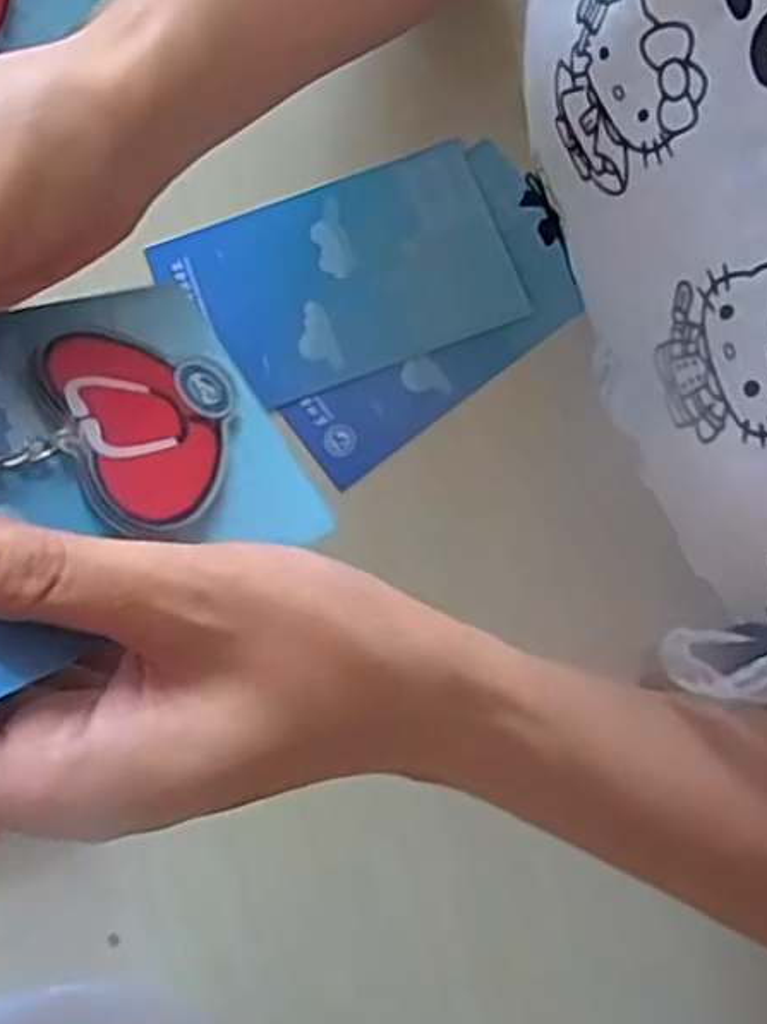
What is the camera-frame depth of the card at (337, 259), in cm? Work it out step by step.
Opposite edges: (154, 279), (469, 161)
Real span across the line of sight ≈ 13.3 cm
Span in the image = √((469 - 154)² + (279 - 161)²) = 336 px
Focal length ≈ 1020 px
Distance = focal length × real span / span in the image = 1020 × 13.3 / 336 = 40.4 cm
